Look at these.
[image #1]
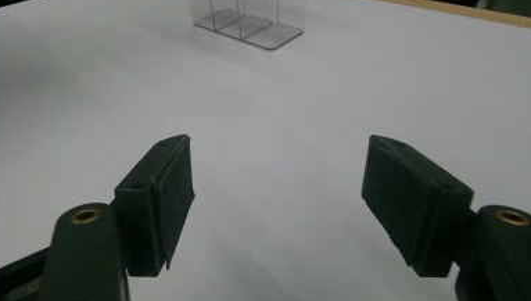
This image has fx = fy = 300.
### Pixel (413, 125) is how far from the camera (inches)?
8.6 inches.

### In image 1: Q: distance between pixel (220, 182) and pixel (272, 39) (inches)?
6.9 inches.

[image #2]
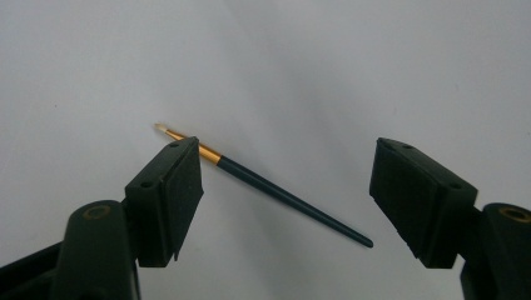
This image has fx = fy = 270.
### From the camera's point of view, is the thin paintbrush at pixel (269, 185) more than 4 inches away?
Yep.

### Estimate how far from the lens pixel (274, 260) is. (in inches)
6.6 inches.

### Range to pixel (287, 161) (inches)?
7.0 inches.

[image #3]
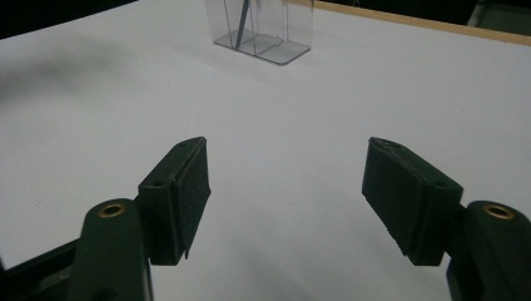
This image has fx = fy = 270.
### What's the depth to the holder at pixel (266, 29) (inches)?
11.5 inches.

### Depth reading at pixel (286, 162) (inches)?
8.0 inches.

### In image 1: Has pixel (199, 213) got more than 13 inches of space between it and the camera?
Nope.

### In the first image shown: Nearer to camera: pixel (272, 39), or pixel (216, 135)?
Pixel (216, 135).

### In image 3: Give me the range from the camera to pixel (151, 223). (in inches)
2.9 inches.

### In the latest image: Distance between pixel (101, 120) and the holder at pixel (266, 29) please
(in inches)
7.5 inches.

